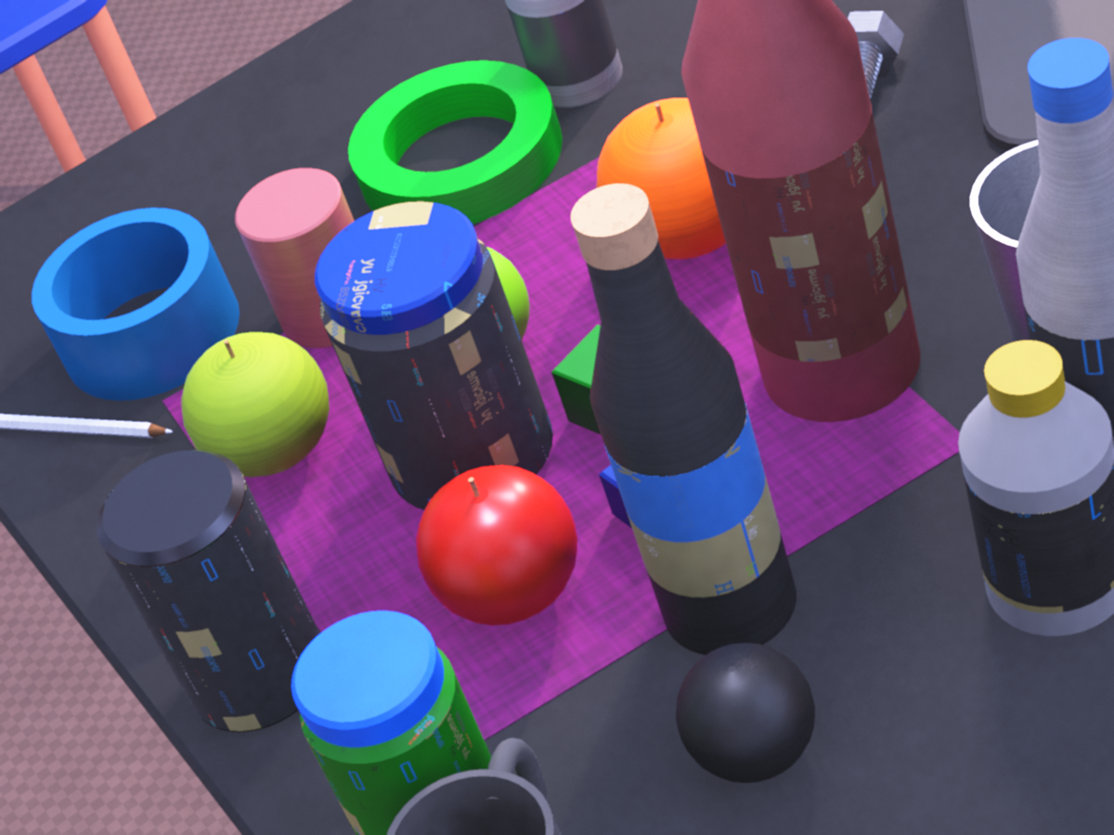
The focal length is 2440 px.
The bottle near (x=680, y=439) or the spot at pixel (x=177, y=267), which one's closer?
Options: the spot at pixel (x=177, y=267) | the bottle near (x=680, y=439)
the bottle near (x=680, y=439)
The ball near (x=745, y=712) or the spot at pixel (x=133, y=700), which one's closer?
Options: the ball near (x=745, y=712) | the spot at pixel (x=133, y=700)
the ball near (x=745, y=712)
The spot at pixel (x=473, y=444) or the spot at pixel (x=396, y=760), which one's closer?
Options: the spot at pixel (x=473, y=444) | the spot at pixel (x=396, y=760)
the spot at pixel (x=396, y=760)
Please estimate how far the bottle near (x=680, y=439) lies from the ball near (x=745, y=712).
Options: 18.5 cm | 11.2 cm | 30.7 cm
11.2 cm
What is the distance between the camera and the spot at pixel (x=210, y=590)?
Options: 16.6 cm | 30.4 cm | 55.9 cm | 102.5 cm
102.5 cm
